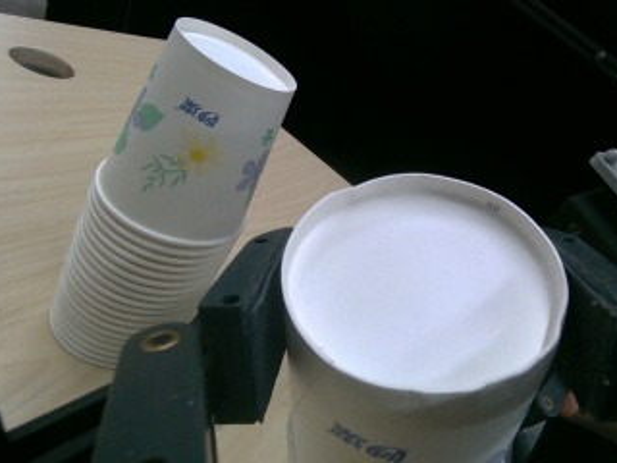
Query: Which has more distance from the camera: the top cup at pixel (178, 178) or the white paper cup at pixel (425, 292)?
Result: The top cup.
